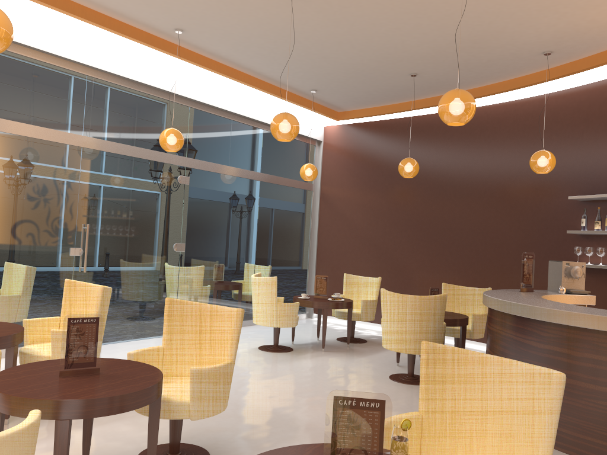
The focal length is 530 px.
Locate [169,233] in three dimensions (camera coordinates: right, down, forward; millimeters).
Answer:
(-1942, 90, 7603)

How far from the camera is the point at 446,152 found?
8.73m

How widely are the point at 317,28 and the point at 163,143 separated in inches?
90.0

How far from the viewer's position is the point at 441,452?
8.37 ft

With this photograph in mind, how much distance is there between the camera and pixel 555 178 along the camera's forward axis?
731 centimetres

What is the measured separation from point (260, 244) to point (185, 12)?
425 cm

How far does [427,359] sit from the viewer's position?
8.57 feet

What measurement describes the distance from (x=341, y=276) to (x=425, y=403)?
7392mm

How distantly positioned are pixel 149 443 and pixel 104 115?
4.94 meters

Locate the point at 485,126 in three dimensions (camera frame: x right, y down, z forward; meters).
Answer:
(2.85, -1.59, 8.26)

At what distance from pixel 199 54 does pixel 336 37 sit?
80.3 inches

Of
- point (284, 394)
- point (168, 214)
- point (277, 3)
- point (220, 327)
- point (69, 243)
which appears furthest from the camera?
point (168, 214)

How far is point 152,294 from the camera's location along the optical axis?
7.41 m

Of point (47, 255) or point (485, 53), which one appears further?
point (485, 53)

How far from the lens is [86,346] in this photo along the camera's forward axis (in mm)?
2904

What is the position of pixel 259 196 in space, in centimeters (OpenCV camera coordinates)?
(-76, -53, 912)

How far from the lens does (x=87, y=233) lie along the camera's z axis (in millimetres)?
6535

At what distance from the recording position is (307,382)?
5575 millimetres

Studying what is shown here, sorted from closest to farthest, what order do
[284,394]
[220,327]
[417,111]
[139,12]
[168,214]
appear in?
1. [220,327]
2. [284,394]
3. [139,12]
4. [168,214]
5. [417,111]

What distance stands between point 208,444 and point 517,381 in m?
2.30

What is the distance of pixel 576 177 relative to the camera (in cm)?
703

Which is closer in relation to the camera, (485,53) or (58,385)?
(58,385)

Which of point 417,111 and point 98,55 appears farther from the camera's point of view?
point 417,111
